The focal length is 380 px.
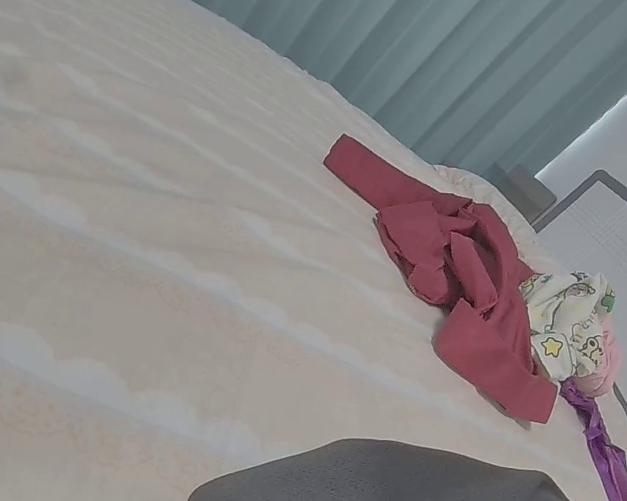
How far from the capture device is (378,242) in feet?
1.300

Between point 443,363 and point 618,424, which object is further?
point 618,424

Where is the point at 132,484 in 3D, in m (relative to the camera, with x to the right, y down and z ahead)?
(-0.058, 0.070, 0.097)

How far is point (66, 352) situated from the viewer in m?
0.118

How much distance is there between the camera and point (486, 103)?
1492mm

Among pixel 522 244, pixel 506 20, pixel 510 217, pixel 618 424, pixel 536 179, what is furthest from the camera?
pixel 536 179

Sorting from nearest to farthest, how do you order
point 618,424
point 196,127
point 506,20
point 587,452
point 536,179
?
point 196,127 < point 587,452 < point 618,424 < point 506,20 < point 536,179

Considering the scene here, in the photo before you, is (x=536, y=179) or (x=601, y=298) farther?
(x=536, y=179)

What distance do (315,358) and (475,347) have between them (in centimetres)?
15.4

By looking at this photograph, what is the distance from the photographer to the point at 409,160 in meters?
1.015

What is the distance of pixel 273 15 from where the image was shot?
1338 mm

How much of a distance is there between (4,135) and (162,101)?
0.556ft

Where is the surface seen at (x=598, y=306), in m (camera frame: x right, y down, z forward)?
(0.365, 0.053, 0.415)

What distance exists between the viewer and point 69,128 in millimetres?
219

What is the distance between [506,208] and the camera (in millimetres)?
1051

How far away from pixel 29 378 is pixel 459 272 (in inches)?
13.15

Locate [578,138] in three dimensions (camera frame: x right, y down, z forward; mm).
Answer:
(1152, -561, 1512)

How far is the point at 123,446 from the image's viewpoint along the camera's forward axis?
0.346ft

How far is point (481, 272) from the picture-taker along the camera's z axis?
1.088 ft

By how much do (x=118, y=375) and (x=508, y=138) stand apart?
1.782 m

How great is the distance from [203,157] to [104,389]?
0.700ft

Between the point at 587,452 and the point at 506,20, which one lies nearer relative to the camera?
the point at 587,452

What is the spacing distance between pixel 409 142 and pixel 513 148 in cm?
47.0
